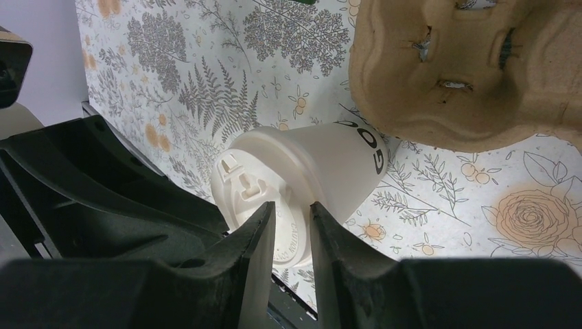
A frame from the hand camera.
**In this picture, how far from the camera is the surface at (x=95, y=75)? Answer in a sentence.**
The distance between the lens and the surface at (x=95, y=75) is 22.6 in.

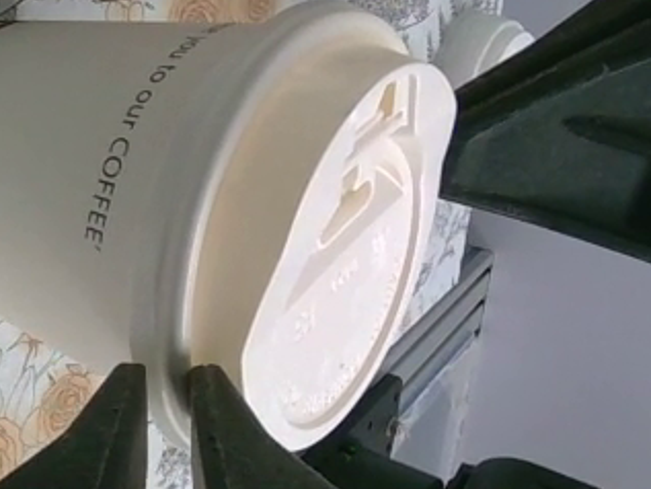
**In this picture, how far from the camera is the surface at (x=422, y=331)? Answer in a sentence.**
The distance between the lens and the surface at (x=422, y=331) is 26.1 in.

